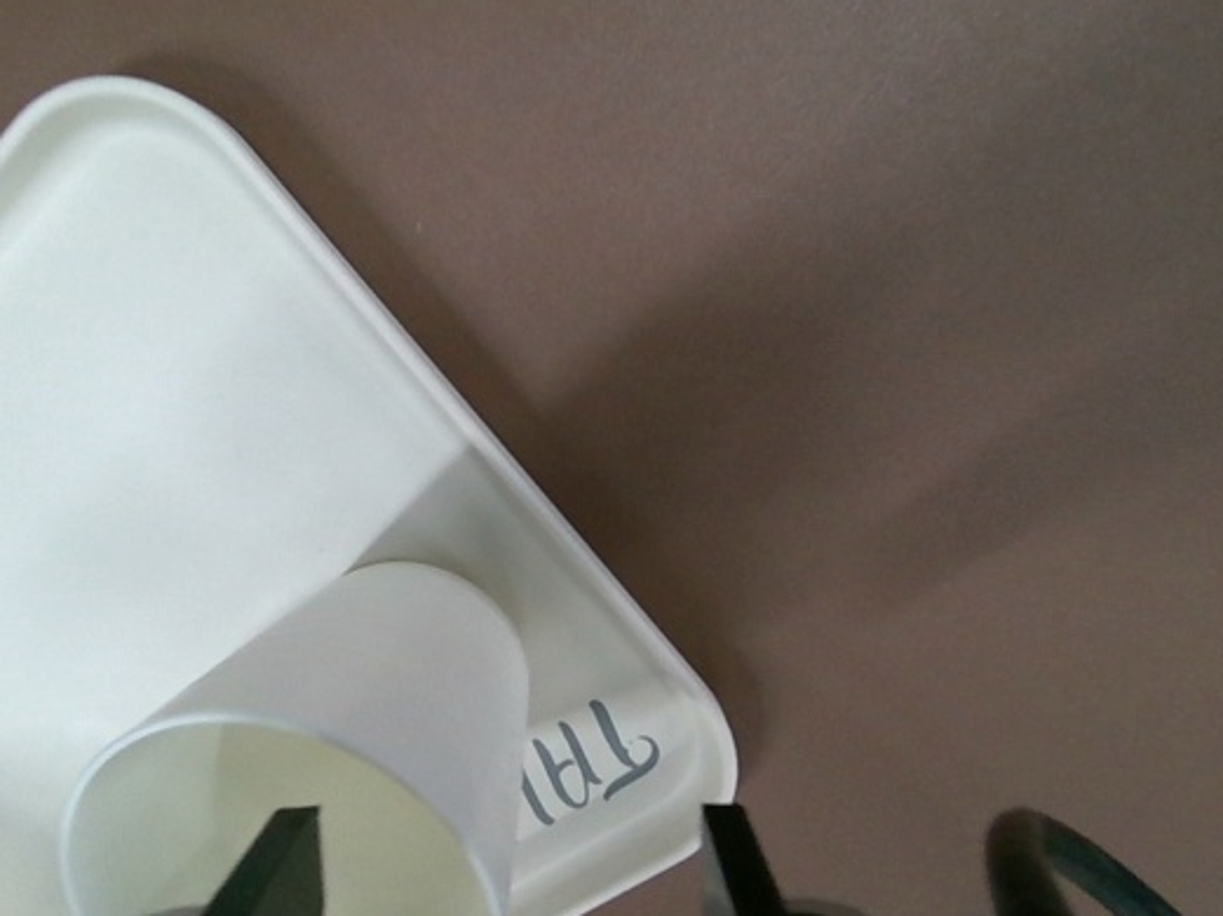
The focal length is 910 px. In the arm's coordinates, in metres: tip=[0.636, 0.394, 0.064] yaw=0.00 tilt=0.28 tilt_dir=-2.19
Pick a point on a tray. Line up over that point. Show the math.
Tray: at (116, 367)
Where the gripper would land: (508, 839)
Error right in the image: about -0.103 m
Error up in the image: about 0.073 m
Image right, in the arm's axes = (cos(yaw), sin(yaw)) = (cos(0.00), sin(0.00)) = (1.000, 0.000)
Image up, in the arm's axes = (-sin(yaw), cos(yaw)) = (0.000, 1.000)
Move = error right * image right + error up * image up = -0.103 * (1.000, 0.000) + 0.073 * (0.000, 1.000) = (-0.103, 0.073) m
Target = tip + move = (0.636, 0.394) + (-0.103, 0.073) = (0.533, 0.467) m
Length of the move = sqrt((-0.103)^2 + 0.073^2) = 0.126 m
Already lined up (within 0.02 m)? 0.126 >= 0.02, so no
